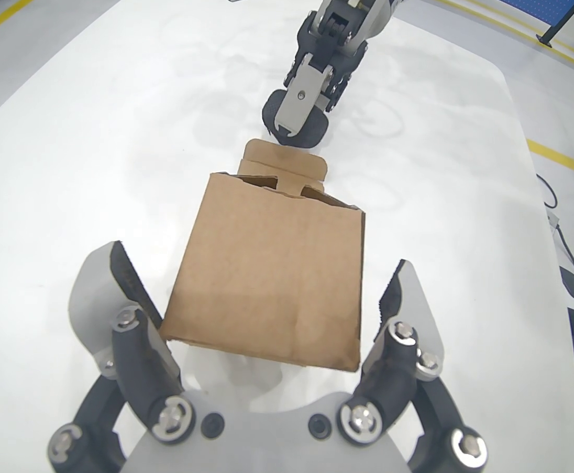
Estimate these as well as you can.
[request] Report the depth value at the spot at pixel (24, 211).
A: 80.9 centimeters
B: 16.8 centimeters
C: 36.8 centimeters
[reply] B
[request] How far does the camera sit from the spot at pixel (164, 402)?
A: 5.8 centimeters
B: 2.7 centimeters
[reply] A
[request] Check the photo: how much farther is the spot at pixel (257, 0) than the spot at pixel (331, 53)?
A: 12.6 centimeters
B: 19.4 centimeters
[reply] B
